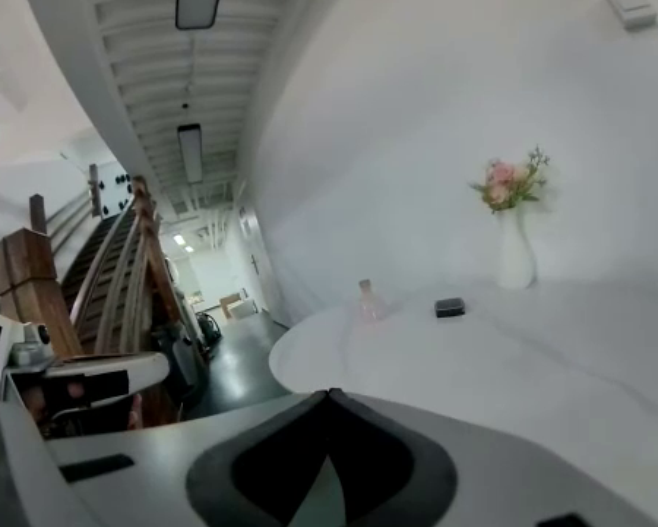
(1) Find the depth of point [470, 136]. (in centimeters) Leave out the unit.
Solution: 50.7
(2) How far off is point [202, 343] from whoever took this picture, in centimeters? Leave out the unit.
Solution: 260.0
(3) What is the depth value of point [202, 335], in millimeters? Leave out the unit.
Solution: 2829
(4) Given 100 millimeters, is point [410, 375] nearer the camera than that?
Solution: nope
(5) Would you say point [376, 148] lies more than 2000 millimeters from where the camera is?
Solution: nope
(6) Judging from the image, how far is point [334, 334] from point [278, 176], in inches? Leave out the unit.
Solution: 59.8
